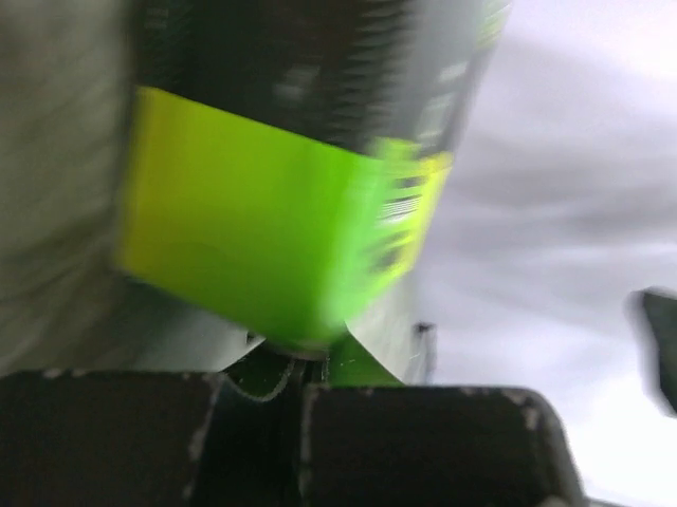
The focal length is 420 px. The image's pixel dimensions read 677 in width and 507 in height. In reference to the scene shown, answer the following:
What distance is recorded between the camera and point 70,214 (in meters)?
0.093

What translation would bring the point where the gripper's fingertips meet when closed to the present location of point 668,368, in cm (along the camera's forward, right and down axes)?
(6.4, 17.8, 4.1)

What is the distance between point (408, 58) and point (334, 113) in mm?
17

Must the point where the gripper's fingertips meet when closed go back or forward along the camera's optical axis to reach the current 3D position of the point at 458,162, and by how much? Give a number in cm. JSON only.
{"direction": "forward", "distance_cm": 23.9}

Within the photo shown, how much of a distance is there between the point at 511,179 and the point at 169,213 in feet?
1.150

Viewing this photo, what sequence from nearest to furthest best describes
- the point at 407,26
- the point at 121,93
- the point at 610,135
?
the point at 407,26
the point at 121,93
the point at 610,135

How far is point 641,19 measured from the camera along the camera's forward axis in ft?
0.935

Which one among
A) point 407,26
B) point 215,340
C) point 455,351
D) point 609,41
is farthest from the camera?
point 455,351

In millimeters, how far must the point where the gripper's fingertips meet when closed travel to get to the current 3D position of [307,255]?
66

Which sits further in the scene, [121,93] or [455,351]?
[455,351]

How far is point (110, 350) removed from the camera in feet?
0.349

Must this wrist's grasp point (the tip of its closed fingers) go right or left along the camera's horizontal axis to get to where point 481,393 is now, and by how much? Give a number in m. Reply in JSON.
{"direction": "right", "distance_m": 0.017}

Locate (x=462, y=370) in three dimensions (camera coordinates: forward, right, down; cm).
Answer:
(52.8, 16.1, 14.6)

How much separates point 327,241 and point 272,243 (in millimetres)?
12

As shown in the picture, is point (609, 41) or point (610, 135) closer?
point (609, 41)

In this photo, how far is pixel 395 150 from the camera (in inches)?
3.36

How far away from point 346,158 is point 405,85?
0.71 inches

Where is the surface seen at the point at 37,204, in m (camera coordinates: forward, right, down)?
(0.086, -0.063, -0.011)

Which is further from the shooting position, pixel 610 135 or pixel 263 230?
pixel 610 135

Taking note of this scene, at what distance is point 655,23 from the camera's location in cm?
28.3

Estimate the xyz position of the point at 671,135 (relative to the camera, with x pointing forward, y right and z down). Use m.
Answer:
(0.313, 0.255, -0.092)

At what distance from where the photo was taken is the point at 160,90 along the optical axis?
0.289 feet

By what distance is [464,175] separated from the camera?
15.46 inches

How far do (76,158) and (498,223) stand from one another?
38.0cm

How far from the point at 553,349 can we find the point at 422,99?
454 millimetres

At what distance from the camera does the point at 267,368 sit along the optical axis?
0.269 ft

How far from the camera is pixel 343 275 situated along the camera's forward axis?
0.289ft
